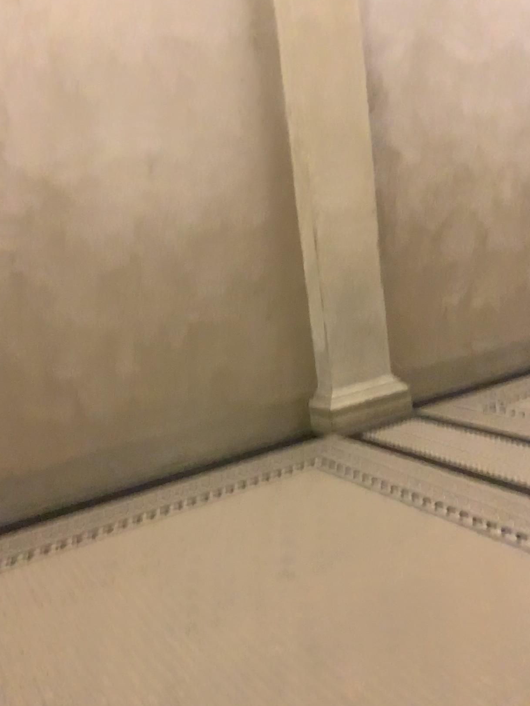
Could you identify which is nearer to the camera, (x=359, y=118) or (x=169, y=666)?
(x=169, y=666)

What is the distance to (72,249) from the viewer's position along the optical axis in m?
4.01

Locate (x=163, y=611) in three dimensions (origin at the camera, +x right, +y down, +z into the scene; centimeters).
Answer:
(-38, 97, 259)

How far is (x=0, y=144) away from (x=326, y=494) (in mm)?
2559

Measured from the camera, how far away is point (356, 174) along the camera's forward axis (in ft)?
15.5

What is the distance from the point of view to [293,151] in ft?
15.0

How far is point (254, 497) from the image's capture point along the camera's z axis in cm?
364

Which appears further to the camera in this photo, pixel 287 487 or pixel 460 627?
pixel 287 487

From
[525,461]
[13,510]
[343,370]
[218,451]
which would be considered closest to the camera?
[525,461]

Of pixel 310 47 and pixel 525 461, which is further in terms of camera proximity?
pixel 310 47

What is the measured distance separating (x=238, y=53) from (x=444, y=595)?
137 inches

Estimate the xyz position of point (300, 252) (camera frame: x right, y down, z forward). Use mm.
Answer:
(242, -684, 4729)

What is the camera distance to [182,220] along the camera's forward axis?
4338 mm

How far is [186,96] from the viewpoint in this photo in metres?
4.26

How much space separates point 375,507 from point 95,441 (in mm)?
1808

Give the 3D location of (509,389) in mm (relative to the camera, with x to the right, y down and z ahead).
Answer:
(1756, 265, 4984)

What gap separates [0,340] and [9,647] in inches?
73.2

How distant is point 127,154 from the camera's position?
4.11 m

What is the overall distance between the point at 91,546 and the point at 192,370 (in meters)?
1.49

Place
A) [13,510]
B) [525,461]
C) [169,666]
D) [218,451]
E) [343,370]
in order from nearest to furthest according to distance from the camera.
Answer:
[169,666] < [525,461] < [13,510] < [218,451] < [343,370]

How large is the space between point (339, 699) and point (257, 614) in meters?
0.55

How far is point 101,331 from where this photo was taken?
163 inches

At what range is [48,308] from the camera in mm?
3971
